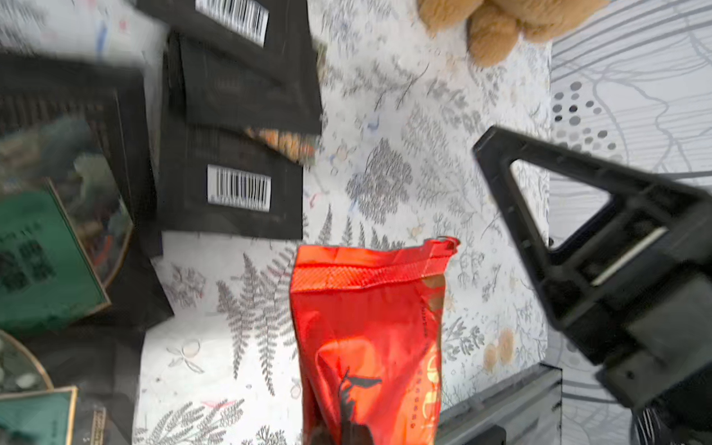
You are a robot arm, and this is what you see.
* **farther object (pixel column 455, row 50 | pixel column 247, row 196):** Pixel column 455, row 50.
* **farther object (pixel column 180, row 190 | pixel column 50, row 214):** Pixel column 180, row 190.
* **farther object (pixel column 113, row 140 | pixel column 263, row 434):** Pixel column 263, row 434.
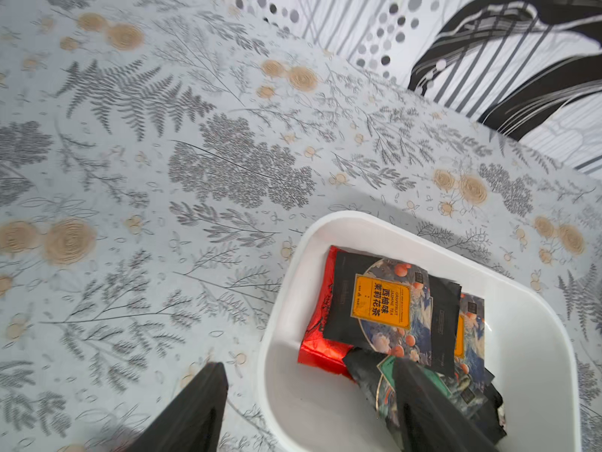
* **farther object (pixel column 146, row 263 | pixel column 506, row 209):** Pixel column 506, row 209.
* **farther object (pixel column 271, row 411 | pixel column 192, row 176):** Pixel column 192, row 176.
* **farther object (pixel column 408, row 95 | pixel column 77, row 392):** Pixel column 408, row 95.
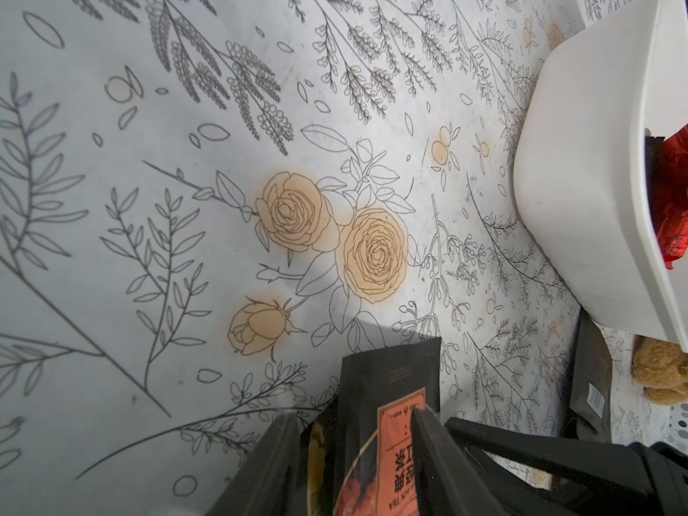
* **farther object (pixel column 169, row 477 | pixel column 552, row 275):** Pixel column 552, row 275.
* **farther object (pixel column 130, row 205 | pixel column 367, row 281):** Pixel column 367, row 281.
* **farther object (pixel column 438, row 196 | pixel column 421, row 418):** Pixel column 438, row 196.
